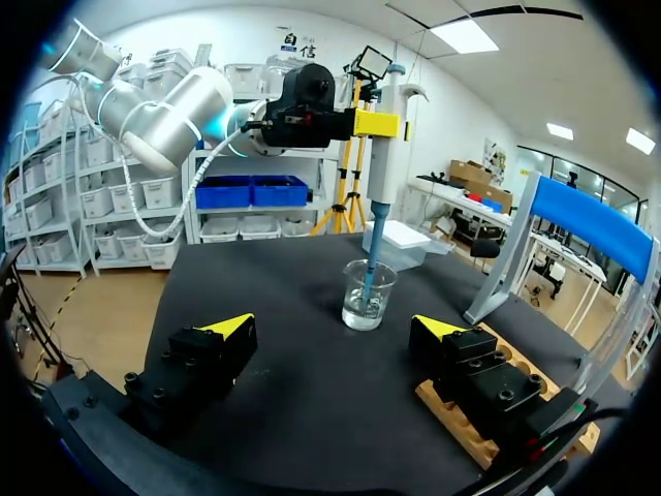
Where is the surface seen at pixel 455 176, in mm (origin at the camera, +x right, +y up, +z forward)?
(1819, 983, 2816)

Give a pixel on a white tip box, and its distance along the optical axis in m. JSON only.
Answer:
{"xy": [402, 243], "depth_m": 0.427}

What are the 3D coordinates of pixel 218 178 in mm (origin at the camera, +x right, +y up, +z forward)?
(-1071, 582, 1742)

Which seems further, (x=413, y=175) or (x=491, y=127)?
(x=491, y=127)

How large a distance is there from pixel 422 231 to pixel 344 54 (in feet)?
7.50

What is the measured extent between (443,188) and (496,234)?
190.9 cm

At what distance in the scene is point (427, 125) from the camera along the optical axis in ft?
8.19

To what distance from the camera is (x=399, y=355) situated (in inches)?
9.70

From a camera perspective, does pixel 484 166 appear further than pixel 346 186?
Yes

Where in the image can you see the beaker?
(367, 296)

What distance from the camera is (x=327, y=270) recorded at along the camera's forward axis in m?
0.42

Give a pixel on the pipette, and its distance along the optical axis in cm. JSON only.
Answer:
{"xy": [380, 156], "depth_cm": 19.7}

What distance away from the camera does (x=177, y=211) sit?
4.284 ft

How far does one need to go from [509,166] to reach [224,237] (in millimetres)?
5894

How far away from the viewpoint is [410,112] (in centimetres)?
232.0

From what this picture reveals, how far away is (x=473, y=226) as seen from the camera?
109.29 inches

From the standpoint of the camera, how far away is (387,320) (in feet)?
1.01

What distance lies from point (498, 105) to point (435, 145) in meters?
2.06

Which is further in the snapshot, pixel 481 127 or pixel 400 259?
pixel 481 127

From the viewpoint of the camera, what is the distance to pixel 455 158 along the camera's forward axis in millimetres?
2945
